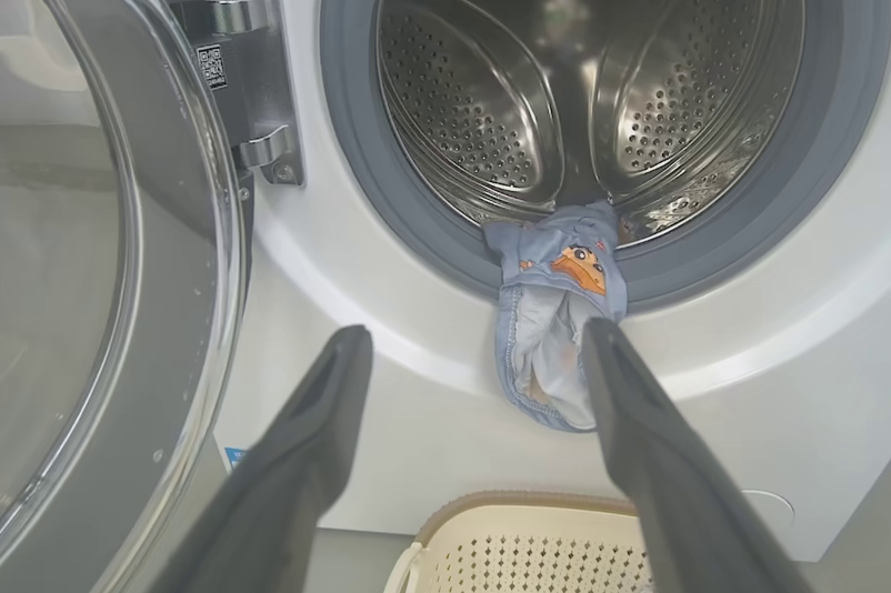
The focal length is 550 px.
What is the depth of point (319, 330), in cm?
41.5
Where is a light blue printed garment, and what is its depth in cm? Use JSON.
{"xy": [563, 285], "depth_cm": 37.8}
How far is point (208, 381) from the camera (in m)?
0.211
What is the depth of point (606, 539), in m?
0.481
